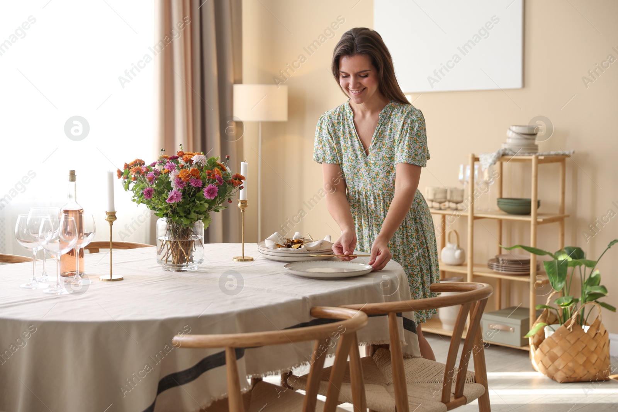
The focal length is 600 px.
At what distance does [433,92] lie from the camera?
3939 mm

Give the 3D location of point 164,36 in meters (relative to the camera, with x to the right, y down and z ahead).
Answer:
(-0.95, -1.12, 3.95)

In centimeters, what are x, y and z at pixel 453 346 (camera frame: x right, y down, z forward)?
(39, 37, 160)

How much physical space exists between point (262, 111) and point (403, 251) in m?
2.35

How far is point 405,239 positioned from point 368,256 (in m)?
0.24

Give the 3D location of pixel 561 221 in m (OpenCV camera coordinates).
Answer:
(1.46, 0.09, 3.47)

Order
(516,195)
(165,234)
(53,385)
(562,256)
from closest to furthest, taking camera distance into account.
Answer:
(53,385)
(165,234)
(562,256)
(516,195)

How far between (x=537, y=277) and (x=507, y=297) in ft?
1.39

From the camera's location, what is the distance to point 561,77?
3.46m

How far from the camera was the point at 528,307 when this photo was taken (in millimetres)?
3695

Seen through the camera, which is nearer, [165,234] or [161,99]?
[165,234]

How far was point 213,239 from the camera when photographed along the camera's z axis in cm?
430

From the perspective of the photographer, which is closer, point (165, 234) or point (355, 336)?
point (355, 336)

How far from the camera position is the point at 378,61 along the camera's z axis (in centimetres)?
209

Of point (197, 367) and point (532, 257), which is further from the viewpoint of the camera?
point (532, 257)

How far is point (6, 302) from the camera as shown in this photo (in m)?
1.42

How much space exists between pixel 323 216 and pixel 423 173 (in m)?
0.90

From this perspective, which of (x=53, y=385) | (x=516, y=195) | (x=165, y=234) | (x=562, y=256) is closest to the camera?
(x=53, y=385)

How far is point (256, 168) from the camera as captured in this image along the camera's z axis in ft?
16.0

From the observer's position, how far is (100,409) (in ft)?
4.14

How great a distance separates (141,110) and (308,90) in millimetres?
1304

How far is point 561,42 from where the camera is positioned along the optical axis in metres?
3.45

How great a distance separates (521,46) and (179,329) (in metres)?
2.99
